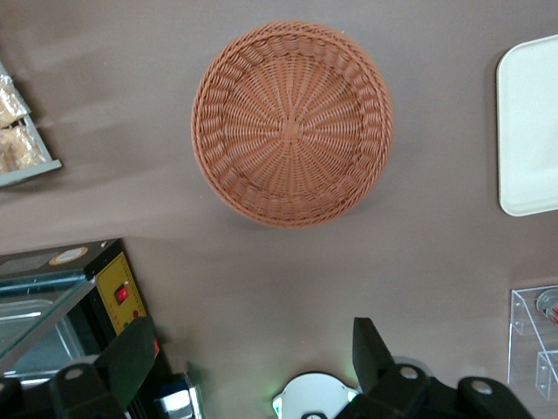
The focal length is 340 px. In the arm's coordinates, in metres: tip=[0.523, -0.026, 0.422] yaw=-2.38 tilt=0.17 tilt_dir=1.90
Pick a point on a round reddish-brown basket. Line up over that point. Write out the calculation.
Round reddish-brown basket: at (293, 113)
Going straight down, the gripper lands at: (290, 167)
Error right in the image ≈ 0.005 m
Error up in the image ≈ 0.085 m
Image right, in the arm's axes = (cos(yaw), sin(yaw)) = (cos(-2.38), sin(-2.38)) = (-0.724, -0.690)
Image up, in the arm's axes = (-sin(yaw), cos(yaw)) = (0.690, -0.724)
Move = error right * image right + error up * image up = 0.005 * (-0.724, -0.690) + 0.085 * (0.690, -0.724) = (0.055, -0.065) m
Goal = tip + move = (0.523, -0.026) + (0.055, -0.065) = (0.578, -0.091) m
Distance to move = sqrt(0.055^2 + (-0.065)^2) = 0.085 m
Lined up before moving (within 0.02 m)? 0.085 >= 0.02, so no
